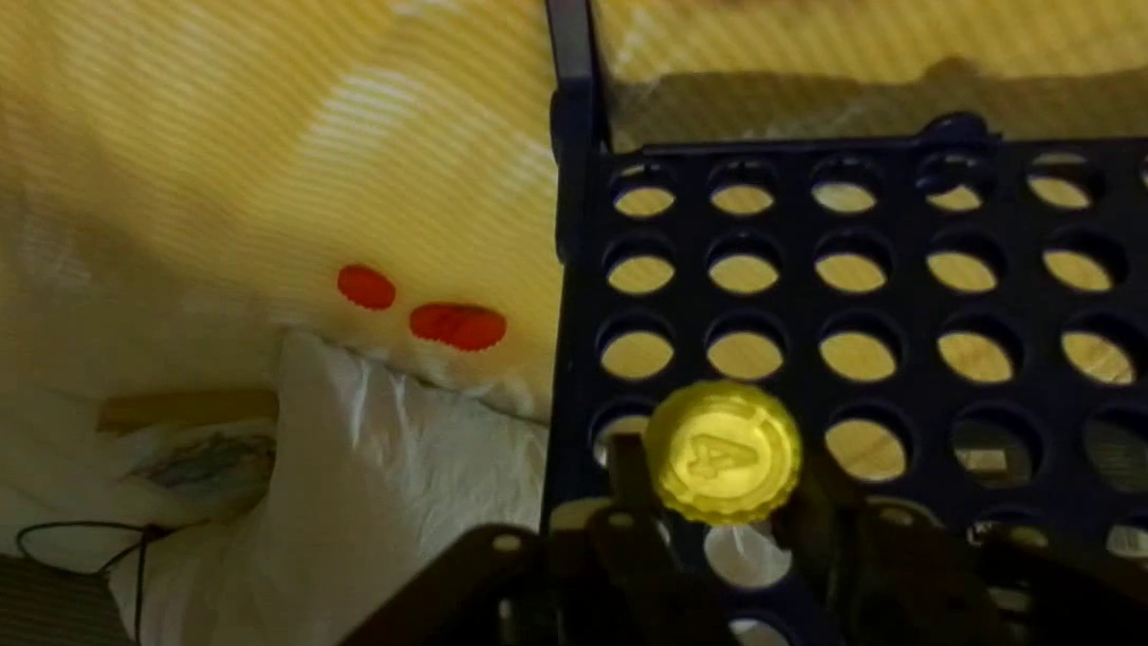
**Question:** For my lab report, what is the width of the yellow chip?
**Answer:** Roughly 3.1 centimetres.

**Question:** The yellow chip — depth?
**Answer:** Roughly 15.7 centimetres.

